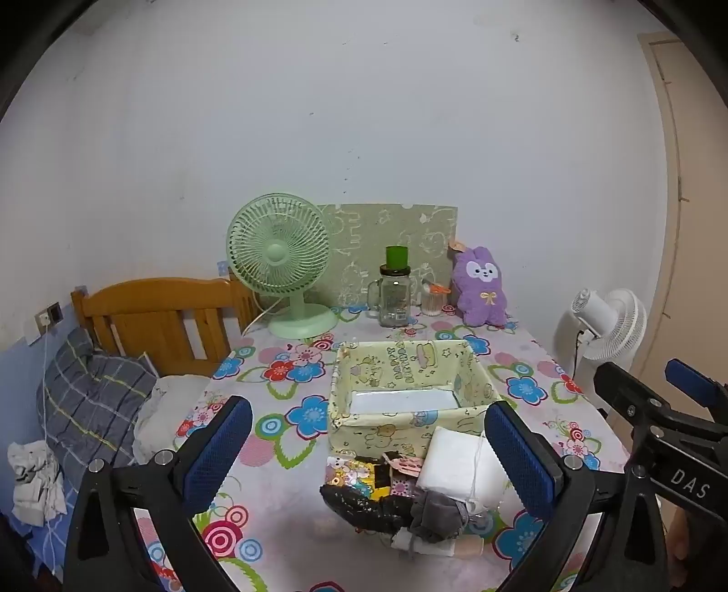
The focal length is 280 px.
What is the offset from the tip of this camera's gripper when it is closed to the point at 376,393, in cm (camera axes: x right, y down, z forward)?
(1.4, 8.4, 30.1)

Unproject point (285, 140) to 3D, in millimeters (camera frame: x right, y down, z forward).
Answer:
(-212, -460, 596)

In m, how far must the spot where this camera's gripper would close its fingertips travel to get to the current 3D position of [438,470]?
0.174

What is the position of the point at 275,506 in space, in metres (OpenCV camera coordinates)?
(-0.105, 0.216, 0.258)

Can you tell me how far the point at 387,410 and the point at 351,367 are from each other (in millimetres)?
85

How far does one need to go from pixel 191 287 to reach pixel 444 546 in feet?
2.801

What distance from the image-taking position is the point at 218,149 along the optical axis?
58.7 cm

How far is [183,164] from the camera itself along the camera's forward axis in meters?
0.591

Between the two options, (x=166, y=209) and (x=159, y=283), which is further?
(x=159, y=283)

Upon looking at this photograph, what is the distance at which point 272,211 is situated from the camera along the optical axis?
1.548ft

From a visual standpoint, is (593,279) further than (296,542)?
Yes

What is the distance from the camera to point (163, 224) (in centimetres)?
65.9

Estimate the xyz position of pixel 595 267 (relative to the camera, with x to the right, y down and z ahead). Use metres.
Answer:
(0.824, -0.183, 0.750)

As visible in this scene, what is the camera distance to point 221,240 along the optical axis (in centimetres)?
69.6

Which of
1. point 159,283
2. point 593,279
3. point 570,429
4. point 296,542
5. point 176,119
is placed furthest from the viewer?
point 593,279

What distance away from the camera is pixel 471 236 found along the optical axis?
718 mm

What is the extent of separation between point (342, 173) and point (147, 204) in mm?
631

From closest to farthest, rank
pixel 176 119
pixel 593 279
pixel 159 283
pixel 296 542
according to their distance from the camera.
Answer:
1. pixel 296 542
2. pixel 176 119
3. pixel 159 283
4. pixel 593 279

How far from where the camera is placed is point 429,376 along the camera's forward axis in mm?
424

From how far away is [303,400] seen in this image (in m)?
0.436

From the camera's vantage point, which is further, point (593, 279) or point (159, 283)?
point (593, 279)

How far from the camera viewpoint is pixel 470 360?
0.373 meters

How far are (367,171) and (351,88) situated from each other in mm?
245

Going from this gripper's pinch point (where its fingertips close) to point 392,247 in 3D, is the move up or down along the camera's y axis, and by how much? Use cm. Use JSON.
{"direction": "up", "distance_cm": 19.2}

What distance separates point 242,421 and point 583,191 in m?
1.039

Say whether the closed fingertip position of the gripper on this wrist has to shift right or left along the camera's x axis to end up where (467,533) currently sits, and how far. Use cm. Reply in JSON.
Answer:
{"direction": "right", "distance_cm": 10.7}

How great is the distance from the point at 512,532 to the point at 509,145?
0.855 meters
